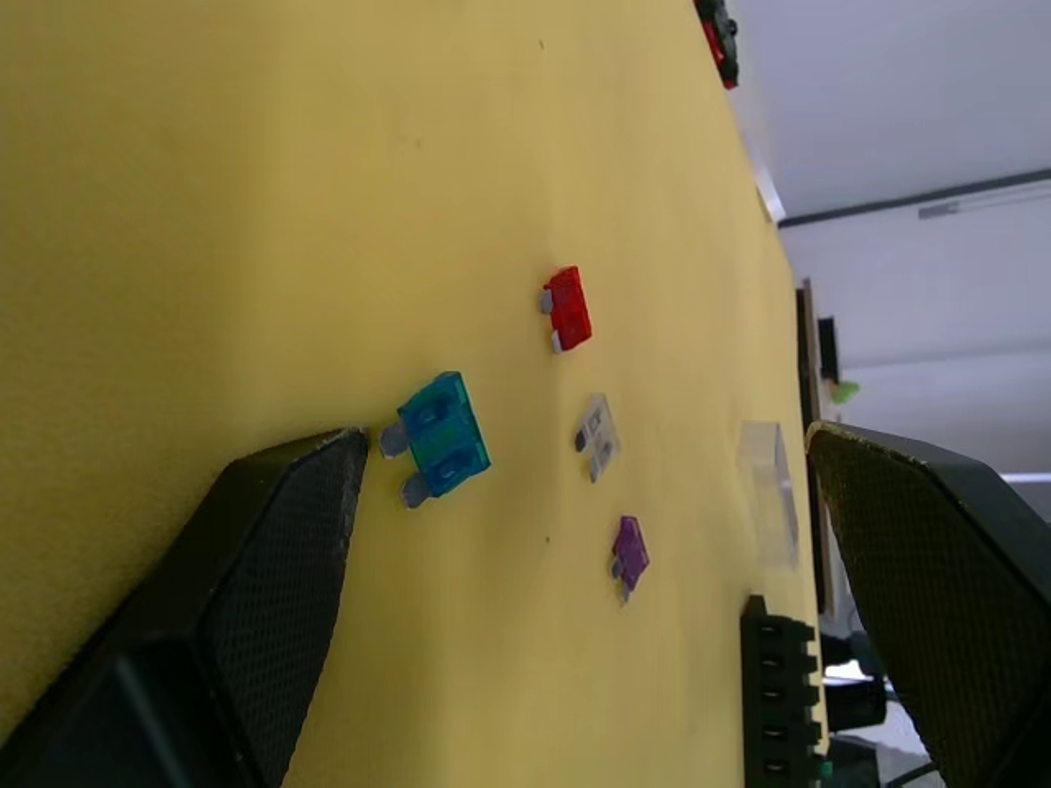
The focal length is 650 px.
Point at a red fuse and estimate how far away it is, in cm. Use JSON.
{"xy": [564, 302], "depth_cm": 16.2}
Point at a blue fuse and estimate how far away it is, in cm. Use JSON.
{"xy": [436, 426], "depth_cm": 10.8}
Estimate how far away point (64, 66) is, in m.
0.07
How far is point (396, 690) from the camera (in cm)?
9.9
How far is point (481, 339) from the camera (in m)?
0.13
